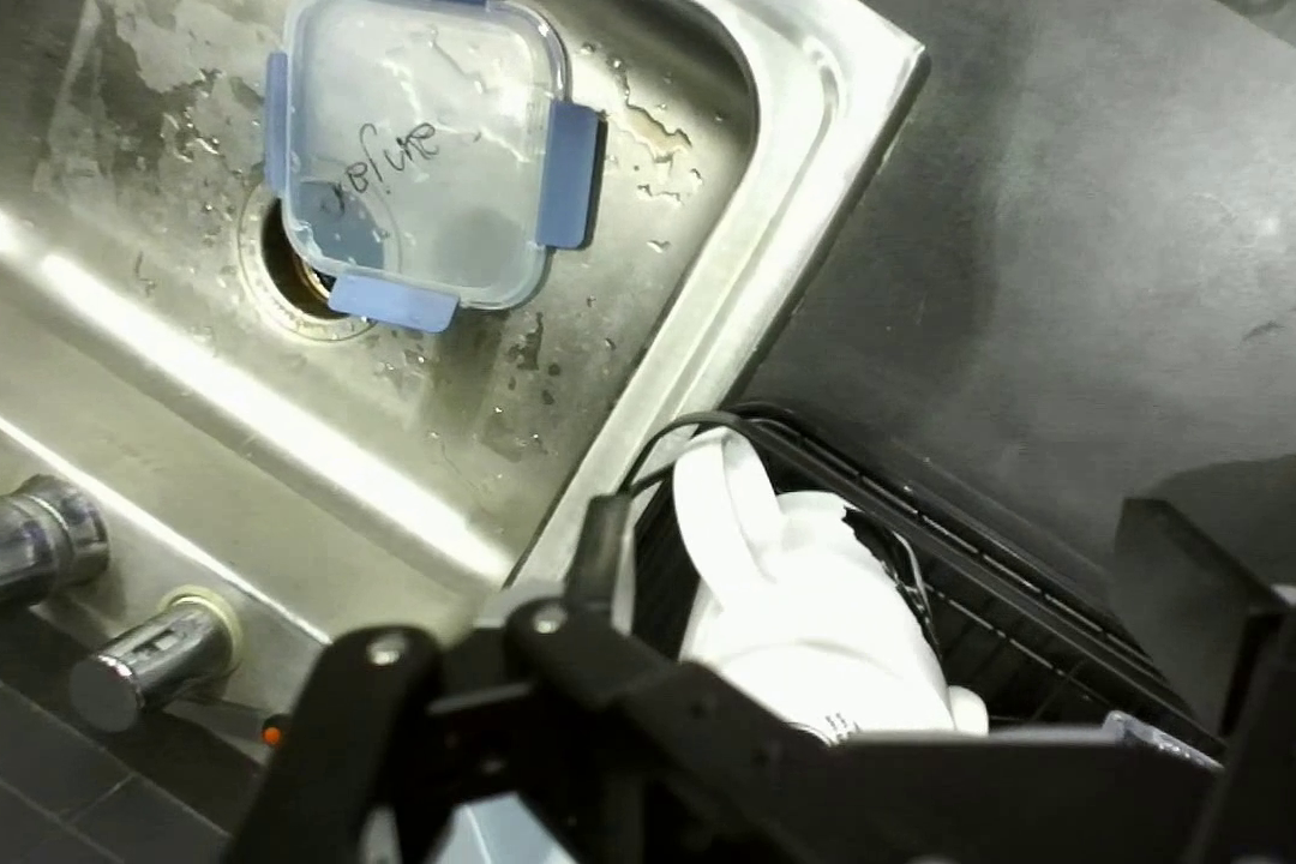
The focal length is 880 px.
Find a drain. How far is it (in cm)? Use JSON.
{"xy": [287, 286], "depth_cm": 57.6}
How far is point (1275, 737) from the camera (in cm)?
8.6
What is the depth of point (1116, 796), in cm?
8.7
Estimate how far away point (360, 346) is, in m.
0.576
